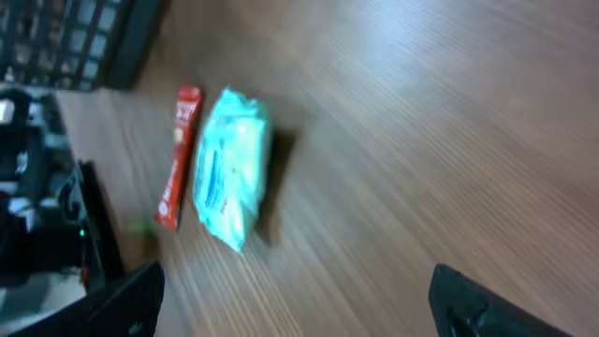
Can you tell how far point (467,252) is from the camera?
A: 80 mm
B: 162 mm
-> B
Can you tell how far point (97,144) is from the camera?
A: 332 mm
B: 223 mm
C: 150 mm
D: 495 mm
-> D
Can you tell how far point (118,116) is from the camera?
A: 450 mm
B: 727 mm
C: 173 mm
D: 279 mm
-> A
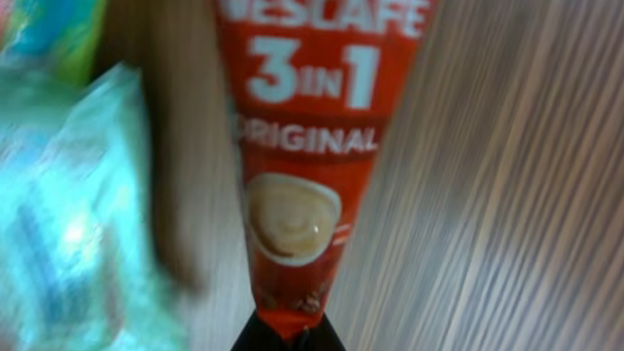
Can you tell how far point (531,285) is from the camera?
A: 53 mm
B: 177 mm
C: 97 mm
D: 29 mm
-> B
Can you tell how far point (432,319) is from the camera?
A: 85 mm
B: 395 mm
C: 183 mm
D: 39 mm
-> C
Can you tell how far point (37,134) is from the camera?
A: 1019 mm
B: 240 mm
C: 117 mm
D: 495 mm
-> C
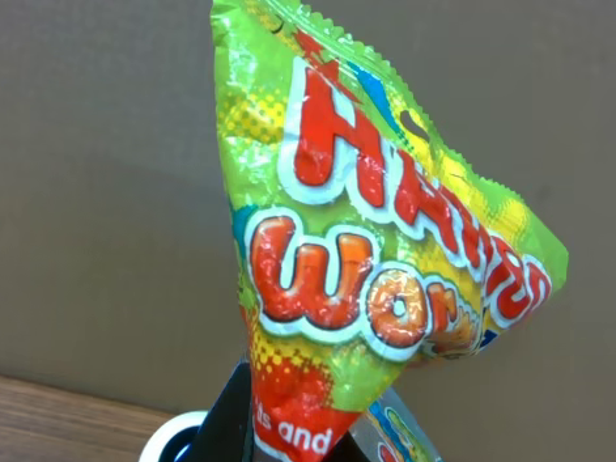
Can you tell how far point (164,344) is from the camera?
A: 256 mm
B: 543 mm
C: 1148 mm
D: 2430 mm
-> A
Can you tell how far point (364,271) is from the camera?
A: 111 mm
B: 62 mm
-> B
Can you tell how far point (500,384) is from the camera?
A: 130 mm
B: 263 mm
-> B
